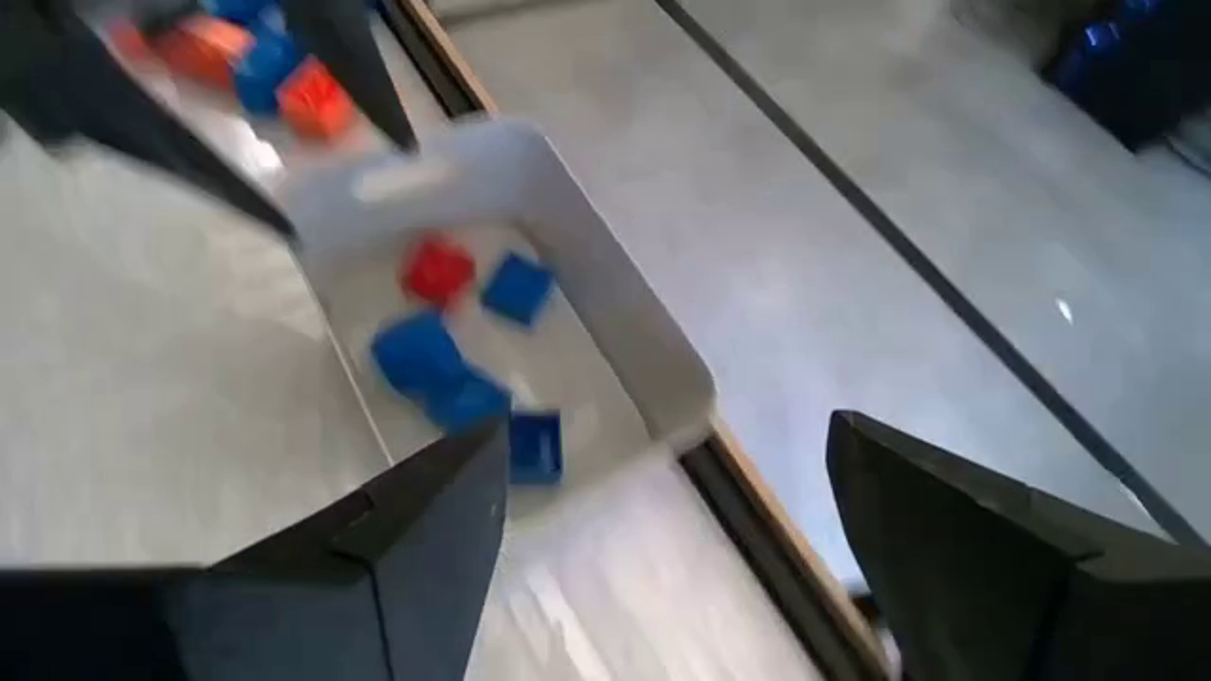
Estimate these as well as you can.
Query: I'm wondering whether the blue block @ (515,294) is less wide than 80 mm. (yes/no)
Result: yes
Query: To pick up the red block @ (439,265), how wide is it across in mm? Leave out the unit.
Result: 36
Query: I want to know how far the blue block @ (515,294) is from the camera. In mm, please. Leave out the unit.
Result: 341
